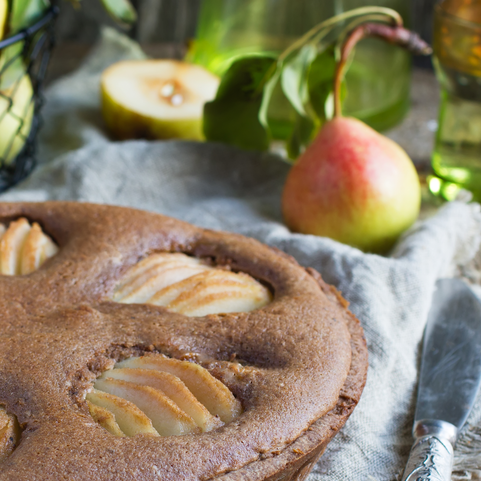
> How far off is the pear tart from whoever took this picture? [meters] No need to be exact.
0.49 metres
> Depth comparison between the halved pear located at (156, 99) and the fanned pear slice located at (189, 287): which is farther?
The halved pear
